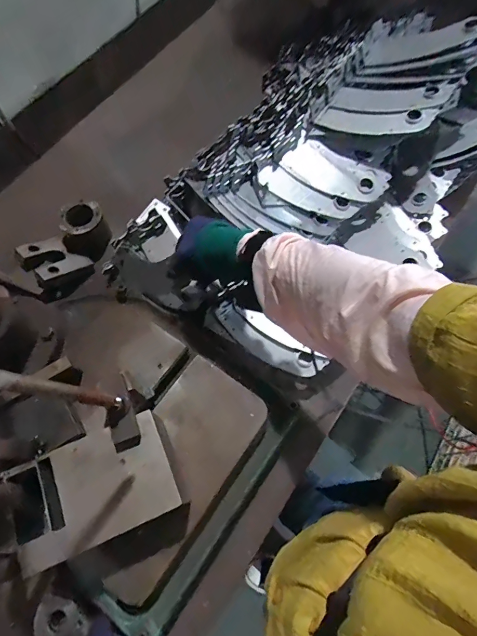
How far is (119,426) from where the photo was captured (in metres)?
0.462

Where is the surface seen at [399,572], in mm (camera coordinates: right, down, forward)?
(88, 138, 212)

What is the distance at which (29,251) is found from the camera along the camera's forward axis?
0.686 meters

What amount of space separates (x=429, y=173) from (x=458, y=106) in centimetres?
21.8

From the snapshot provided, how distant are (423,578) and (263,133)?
2.106ft

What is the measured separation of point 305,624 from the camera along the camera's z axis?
1.061 ft

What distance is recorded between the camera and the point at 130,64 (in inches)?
50.00

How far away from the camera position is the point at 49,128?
1.181 metres

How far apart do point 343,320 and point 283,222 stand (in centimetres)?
30.8

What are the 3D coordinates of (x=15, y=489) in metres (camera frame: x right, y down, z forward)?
(-0.251, 0.193, 0.439)

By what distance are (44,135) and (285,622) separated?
1.326 meters

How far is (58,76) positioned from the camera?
118.5 centimetres

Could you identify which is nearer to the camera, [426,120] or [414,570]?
[414,570]

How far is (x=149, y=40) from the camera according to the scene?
133.6cm

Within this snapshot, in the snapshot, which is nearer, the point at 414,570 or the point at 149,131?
the point at 414,570

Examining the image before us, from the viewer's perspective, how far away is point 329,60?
79.7 cm

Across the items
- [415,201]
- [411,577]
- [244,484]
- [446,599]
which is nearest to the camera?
[446,599]

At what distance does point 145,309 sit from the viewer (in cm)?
64.4

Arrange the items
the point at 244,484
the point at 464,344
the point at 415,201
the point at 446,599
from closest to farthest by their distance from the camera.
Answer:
the point at 446,599
the point at 464,344
the point at 244,484
the point at 415,201

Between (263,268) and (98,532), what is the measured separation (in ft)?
1.150

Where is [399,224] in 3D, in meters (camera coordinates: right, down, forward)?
(0.272, -0.158, 0.657)

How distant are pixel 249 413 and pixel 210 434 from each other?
0.062m

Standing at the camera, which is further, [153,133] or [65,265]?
[153,133]
